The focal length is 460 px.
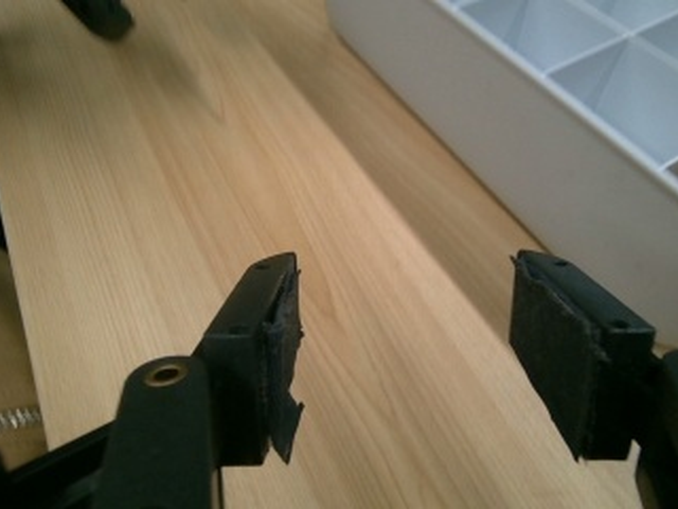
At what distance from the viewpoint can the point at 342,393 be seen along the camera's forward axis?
0.184m

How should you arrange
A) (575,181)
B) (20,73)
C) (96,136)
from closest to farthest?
(575,181) → (96,136) → (20,73)

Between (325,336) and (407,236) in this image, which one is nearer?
(325,336)

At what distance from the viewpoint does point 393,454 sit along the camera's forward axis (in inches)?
6.71

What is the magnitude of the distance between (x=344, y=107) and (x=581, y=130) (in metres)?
0.154

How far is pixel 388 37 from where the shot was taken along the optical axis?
0.238 m

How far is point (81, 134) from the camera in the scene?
28.0 centimetres

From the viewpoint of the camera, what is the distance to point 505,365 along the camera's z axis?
18.3 centimetres

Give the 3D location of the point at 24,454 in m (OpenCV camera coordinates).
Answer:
(-0.123, 0.079, 0.188)

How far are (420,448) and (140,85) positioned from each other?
271 mm

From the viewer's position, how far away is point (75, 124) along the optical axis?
11.25 inches

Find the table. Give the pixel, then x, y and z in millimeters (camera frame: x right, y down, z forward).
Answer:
(401, 342), at (27, 37, 193)

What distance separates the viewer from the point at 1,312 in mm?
223

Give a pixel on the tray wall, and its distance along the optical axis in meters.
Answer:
(579, 202), 0.167 meters

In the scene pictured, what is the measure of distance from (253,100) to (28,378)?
0.606 feet

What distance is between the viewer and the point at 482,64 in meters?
0.178

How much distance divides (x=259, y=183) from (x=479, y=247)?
11.8 cm

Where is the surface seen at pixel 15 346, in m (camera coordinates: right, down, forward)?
(-0.143, 0.041, 0.212)

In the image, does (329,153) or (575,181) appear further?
(329,153)
